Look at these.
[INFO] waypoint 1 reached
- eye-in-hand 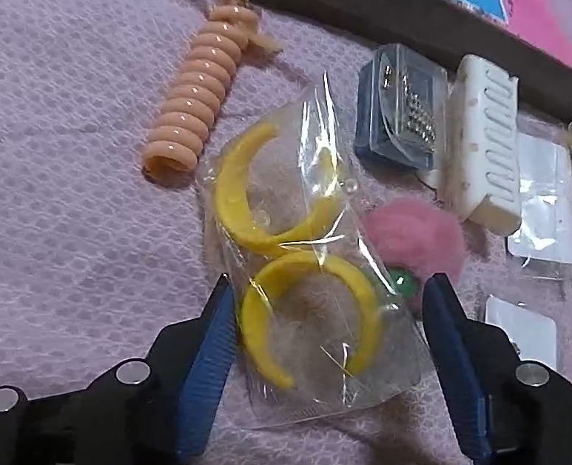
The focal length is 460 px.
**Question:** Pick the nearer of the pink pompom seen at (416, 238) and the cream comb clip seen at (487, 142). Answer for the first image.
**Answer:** The pink pompom is closest.

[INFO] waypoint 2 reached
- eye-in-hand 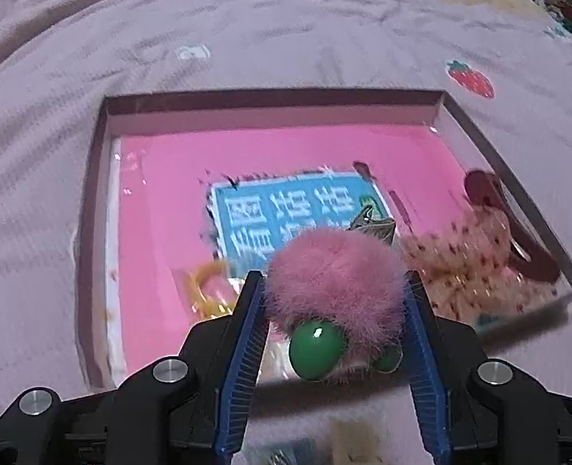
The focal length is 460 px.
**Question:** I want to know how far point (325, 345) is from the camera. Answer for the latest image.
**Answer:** The depth is 10.0 centimeters.

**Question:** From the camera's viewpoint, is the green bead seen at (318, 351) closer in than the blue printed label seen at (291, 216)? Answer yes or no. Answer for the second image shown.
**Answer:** Yes

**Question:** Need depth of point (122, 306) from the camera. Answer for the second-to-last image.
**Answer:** Close to 11.9 centimeters.

